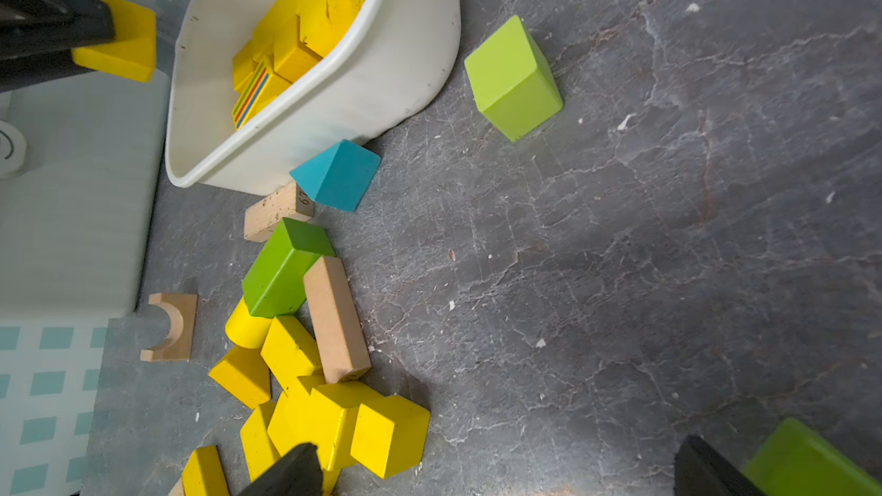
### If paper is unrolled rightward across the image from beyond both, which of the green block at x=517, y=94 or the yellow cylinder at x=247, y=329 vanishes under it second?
The green block

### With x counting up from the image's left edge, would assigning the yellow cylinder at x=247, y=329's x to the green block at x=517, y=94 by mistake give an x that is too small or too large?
Too small

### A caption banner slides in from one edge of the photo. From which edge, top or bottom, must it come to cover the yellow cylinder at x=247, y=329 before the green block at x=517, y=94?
Bottom

